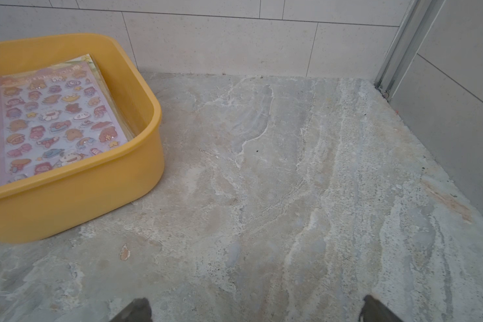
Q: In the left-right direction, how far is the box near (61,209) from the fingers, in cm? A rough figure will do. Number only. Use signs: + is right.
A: -15
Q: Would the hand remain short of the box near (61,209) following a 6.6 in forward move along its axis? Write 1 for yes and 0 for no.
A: 0
